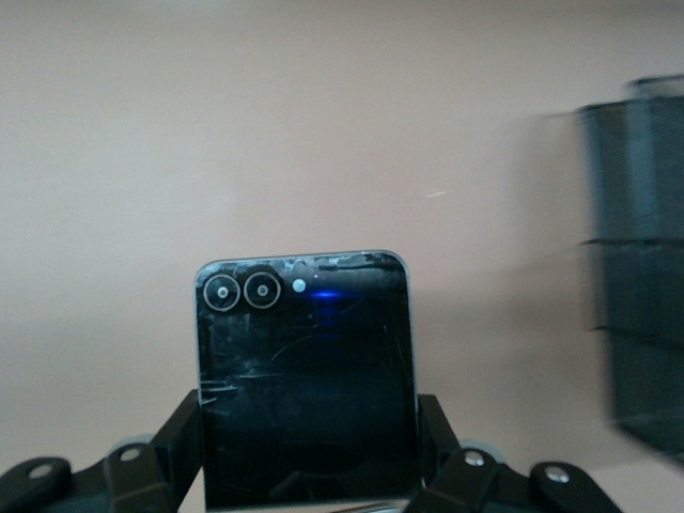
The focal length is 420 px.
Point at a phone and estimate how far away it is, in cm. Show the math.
Position in the image: (310, 400)
Endpoints: (199, 385), (414, 373)
Span in pixels = √((414 − 199)² + (385 − 373)²) = 215 px
True span ≈ 7.4 cm
Depth = focal length × true span / span in pixels = 420 × 7.4 / 215 = 14.5 cm
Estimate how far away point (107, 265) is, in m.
0.376
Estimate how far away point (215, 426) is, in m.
0.142
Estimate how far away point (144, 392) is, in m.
0.381
